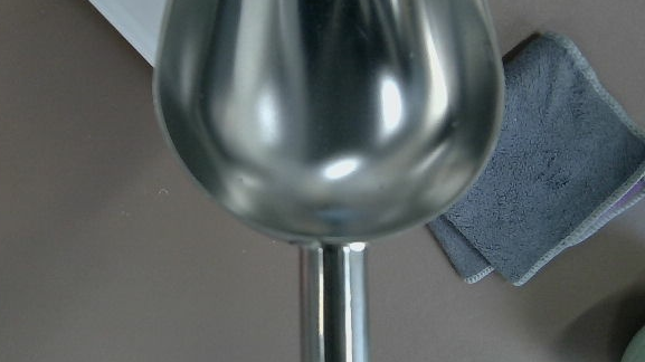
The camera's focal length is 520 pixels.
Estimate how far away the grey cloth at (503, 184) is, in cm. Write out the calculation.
Physical size ≈ 13.7 cm
Opposite edges: (437, 238), (612, 98)
Apparent size = √((612 - 437)² + (238 - 98)²) = 224 px
Distance = focal length × physical size / apparent size = 520 × 13.7 / 224 = 31.8 cm
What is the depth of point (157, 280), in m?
0.34
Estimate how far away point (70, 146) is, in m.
0.31
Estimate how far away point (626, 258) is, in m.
0.36
